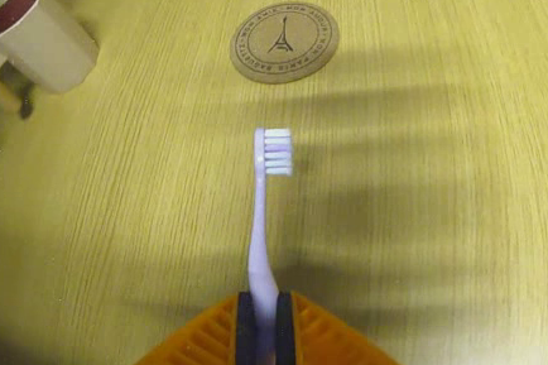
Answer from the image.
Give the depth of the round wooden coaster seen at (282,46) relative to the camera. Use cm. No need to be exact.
33 cm
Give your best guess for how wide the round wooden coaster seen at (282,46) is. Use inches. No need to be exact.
4 in
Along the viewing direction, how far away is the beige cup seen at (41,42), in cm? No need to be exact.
33 cm
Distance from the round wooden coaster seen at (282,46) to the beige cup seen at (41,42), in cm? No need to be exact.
22 cm
